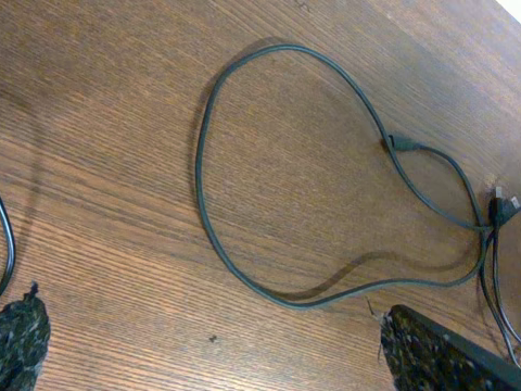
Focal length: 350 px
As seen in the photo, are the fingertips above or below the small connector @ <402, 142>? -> below
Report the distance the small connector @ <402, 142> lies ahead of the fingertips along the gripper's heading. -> 22.9 centimetres
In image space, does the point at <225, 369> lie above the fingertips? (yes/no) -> no
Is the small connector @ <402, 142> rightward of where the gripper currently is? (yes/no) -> yes
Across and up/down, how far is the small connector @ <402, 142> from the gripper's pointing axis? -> 15.8 centimetres right, 2.2 centimetres down
